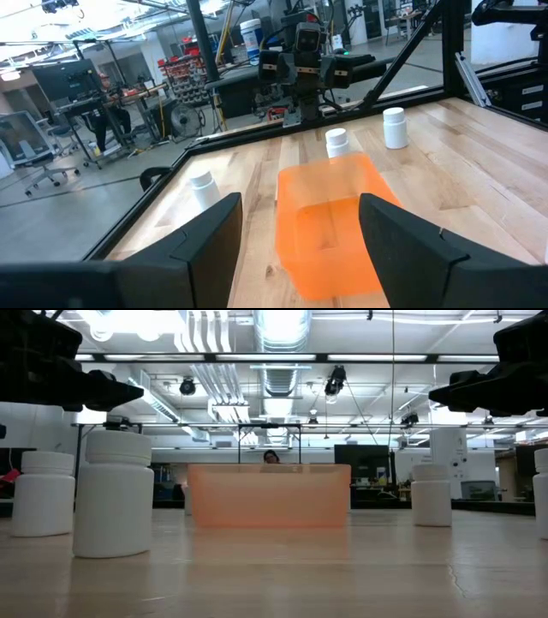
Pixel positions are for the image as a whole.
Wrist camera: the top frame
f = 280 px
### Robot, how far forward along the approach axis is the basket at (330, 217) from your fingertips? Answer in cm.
Around 25.0 centimeters

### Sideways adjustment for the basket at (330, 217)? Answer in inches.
Right: 2.6 inches

